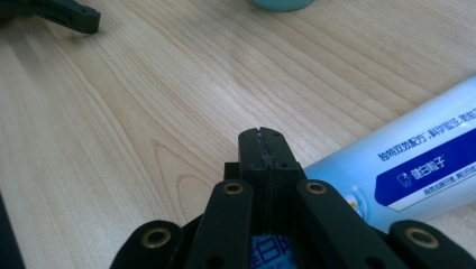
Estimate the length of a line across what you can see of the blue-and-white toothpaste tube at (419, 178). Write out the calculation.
Physical span ≈ 4.1 cm
Endpoints: (389, 123), (439, 214)
Span in pixels = √((439 − 389)² + (214 − 123)²) = 104 px
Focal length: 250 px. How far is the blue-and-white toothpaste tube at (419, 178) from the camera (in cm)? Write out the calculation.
Distance from the camera = focal length × physical span ÷ span in pixels = 250 × 4.1 ÷ 104 = 9.9 cm
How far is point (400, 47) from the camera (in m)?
0.149
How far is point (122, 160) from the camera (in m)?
0.155
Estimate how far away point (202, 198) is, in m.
0.136
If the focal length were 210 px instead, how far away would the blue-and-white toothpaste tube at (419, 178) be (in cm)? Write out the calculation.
Distance from the camera = focal length × physical span ÷ span in pixels = 210 × 4.1 ÷ 104 = 8.3 cm
